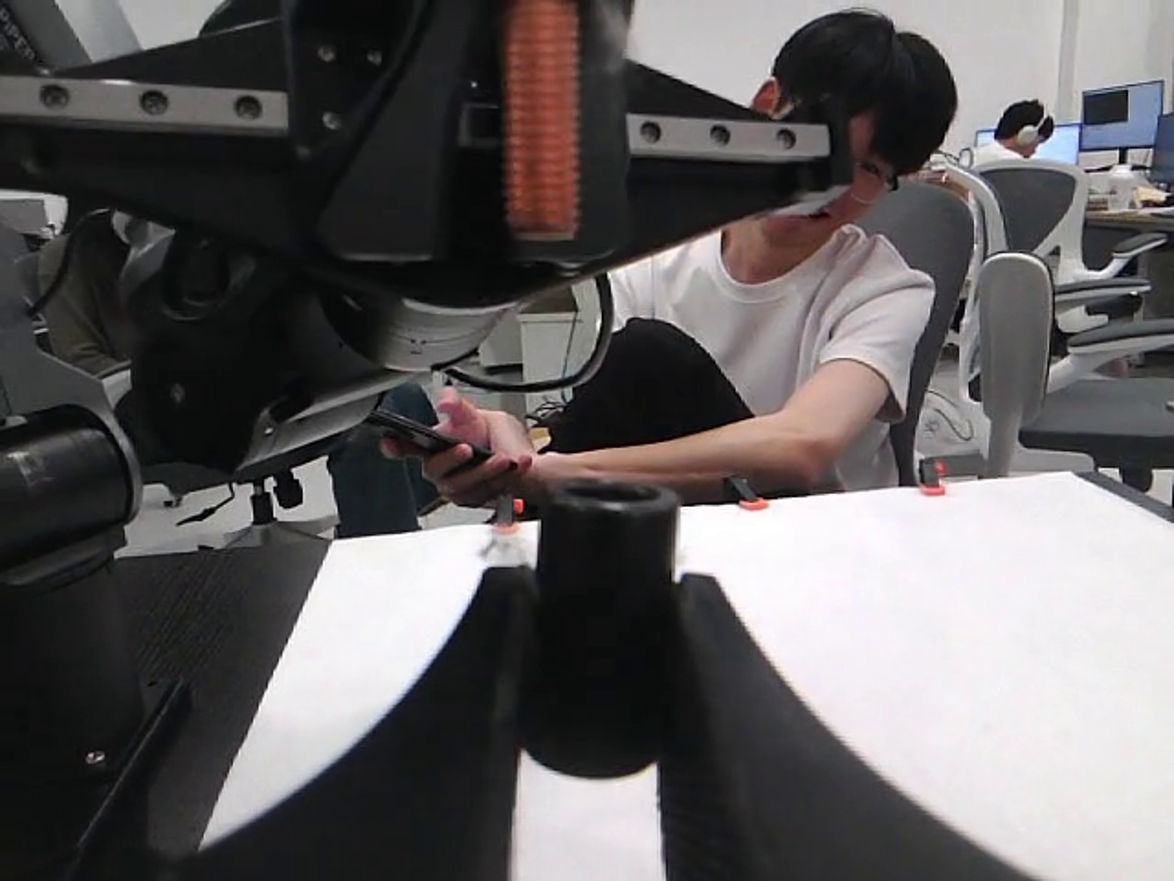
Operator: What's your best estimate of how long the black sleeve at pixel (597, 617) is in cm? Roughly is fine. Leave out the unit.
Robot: 3
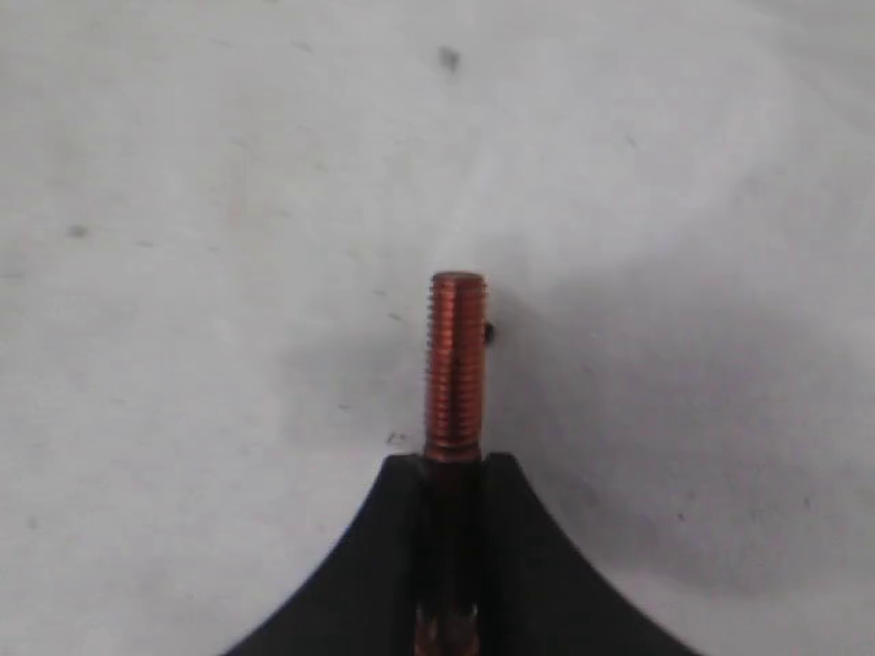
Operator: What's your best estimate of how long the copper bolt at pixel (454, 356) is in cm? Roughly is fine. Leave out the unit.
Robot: 3
